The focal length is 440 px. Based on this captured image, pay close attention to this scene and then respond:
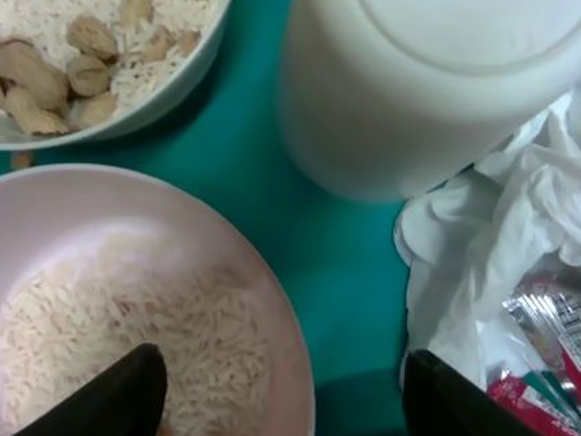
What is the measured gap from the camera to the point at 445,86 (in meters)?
0.076

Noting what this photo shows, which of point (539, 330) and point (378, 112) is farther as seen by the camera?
point (539, 330)

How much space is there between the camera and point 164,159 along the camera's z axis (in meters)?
0.158

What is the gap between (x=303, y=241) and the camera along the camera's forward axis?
0.517ft

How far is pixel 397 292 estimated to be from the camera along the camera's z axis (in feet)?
0.515

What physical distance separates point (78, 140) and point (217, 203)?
0.176 feet

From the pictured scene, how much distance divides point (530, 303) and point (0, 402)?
6.55 inches

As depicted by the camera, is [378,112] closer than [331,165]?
Yes

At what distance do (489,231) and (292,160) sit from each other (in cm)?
6.9

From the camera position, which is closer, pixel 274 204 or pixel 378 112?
pixel 378 112

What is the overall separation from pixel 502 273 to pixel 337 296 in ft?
0.188

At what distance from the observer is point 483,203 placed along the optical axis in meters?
0.139

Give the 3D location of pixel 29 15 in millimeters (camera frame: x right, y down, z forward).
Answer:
(-87, -67, 144)

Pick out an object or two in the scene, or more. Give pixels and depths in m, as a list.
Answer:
- cup (447, 60): 0.075 m
- bowl (54, 238): 0.133 m

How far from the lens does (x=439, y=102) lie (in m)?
0.077

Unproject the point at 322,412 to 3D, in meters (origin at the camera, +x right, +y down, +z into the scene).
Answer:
(0.011, 0.068, 0.155)

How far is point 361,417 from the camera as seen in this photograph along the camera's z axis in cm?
15.6

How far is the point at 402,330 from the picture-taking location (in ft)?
0.513
